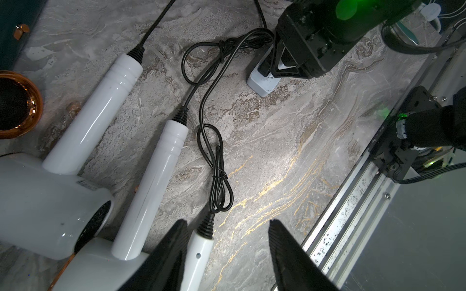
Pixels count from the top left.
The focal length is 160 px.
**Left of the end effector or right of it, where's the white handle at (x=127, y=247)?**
Left.

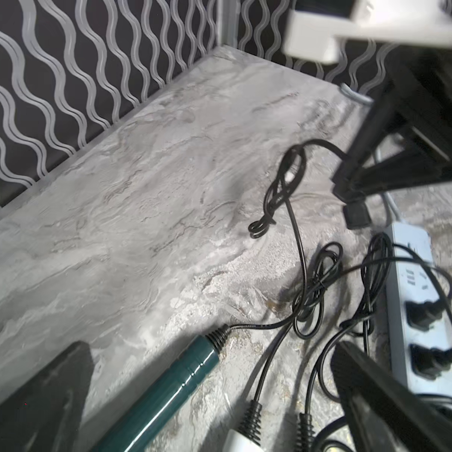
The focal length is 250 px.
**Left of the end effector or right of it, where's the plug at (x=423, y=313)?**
Right.

